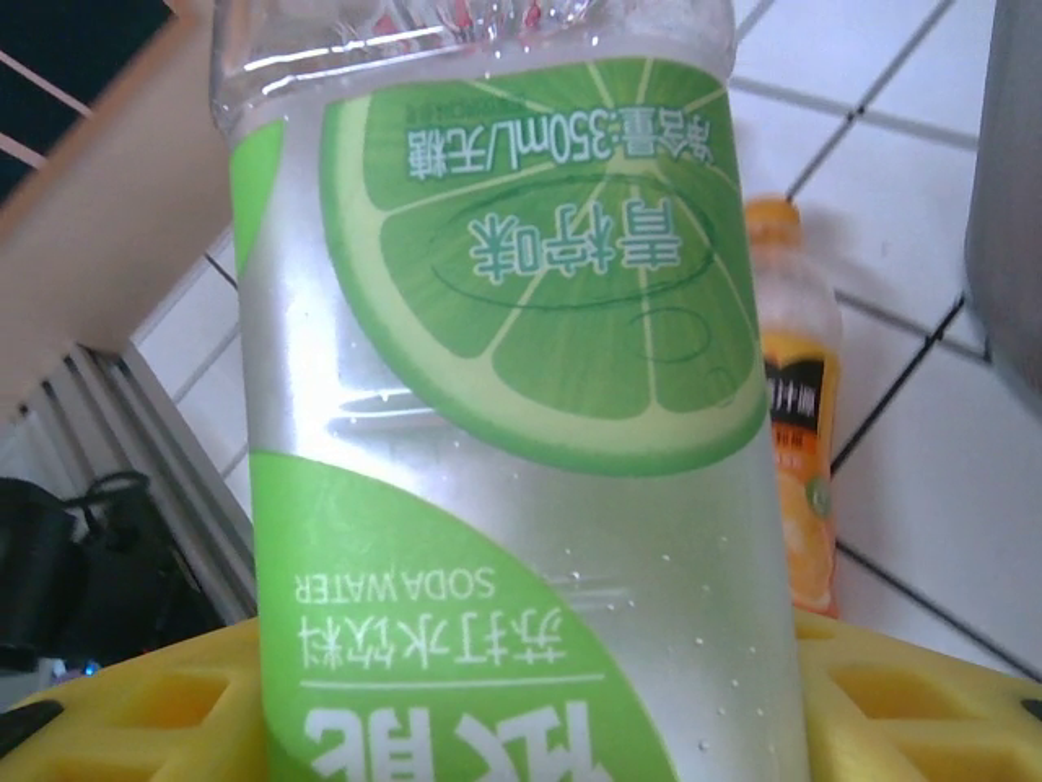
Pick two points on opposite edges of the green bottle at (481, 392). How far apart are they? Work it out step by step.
Actual span ≈ 4.9 cm
Edge pixels: (249, 412), (763, 370)
Span in the image = √((763 - 249)² + (412 - 370)²) = 516 px
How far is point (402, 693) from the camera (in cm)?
5.5
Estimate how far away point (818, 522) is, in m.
0.226
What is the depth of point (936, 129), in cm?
31.9
